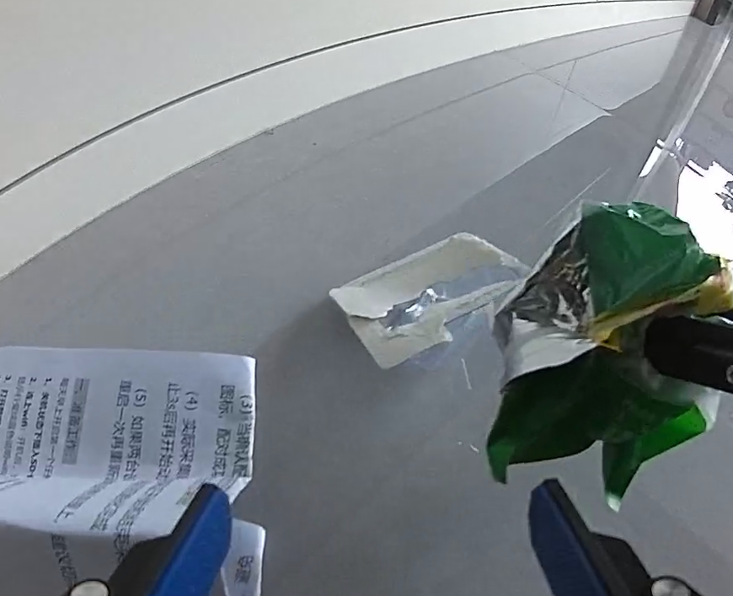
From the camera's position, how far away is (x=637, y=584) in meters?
0.068

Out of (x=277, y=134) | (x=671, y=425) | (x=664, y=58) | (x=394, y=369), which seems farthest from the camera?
(x=664, y=58)

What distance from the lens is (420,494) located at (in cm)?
18.8

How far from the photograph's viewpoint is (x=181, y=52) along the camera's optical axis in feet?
0.806

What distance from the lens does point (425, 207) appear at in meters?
0.296

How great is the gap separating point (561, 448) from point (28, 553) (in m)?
0.164

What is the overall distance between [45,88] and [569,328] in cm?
24.3

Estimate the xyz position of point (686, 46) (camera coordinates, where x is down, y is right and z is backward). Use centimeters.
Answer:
(-49.0, 58.4, -74.8)

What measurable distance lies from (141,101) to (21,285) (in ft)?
0.380

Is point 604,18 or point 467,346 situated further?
point 604,18

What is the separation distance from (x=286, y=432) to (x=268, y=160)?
0.592 feet

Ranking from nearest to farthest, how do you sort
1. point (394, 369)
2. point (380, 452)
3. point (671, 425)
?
1. point (671, 425)
2. point (380, 452)
3. point (394, 369)

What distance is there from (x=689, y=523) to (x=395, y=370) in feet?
0.516

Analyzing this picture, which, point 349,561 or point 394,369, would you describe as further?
point 394,369

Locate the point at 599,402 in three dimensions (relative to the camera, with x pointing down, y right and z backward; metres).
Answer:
(0.029, 0.069, -0.139)

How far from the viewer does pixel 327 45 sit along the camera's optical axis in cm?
32.5

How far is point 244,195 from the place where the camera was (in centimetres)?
28.6

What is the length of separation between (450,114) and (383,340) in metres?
0.242

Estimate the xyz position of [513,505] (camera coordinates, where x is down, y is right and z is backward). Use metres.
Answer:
(0.082, 0.059, -0.188)

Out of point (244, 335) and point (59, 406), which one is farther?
point (244, 335)

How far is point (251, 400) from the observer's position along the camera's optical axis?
0.181 metres

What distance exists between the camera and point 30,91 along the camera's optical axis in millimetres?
191

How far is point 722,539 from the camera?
0.182m
